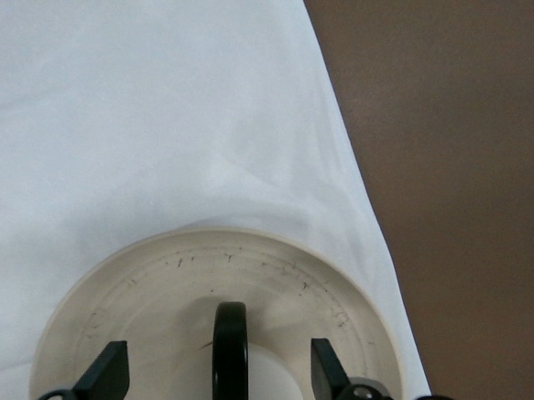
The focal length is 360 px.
Lining up the fingers on the dark loop handle at (229, 358) means moving them 0.2in right and 0.2in down.
